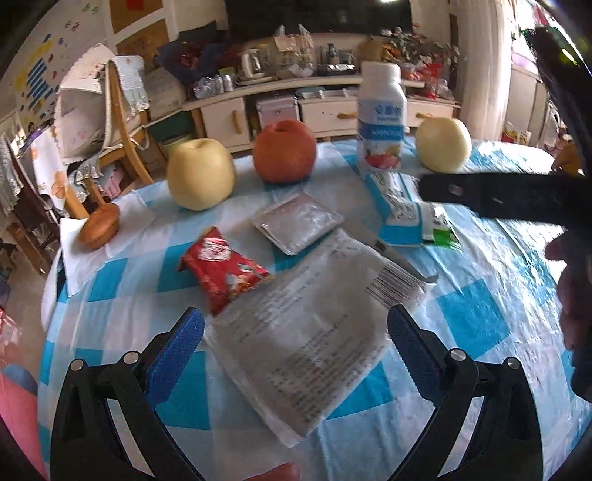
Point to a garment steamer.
no garment steamer in this image
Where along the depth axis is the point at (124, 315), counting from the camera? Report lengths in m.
approximately 0.158 m
